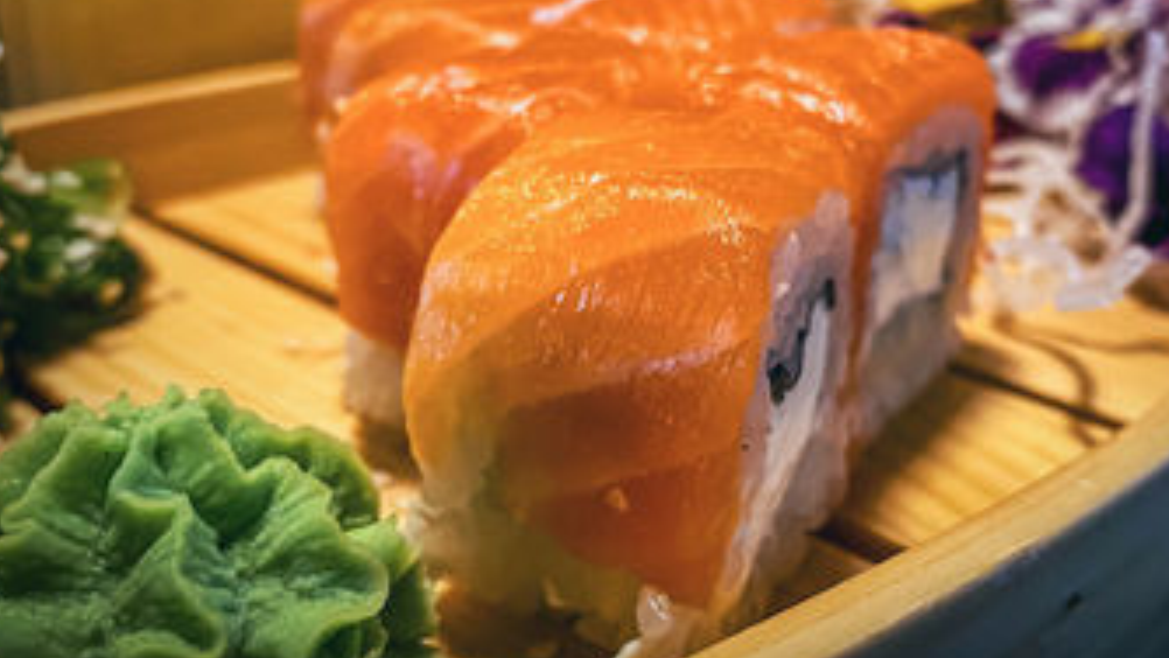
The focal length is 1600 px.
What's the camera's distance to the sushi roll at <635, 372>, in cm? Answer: approximately 12.3 cm
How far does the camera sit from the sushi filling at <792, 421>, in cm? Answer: approximately 13.9 cm
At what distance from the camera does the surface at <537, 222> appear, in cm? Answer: approximately 13.0 cm
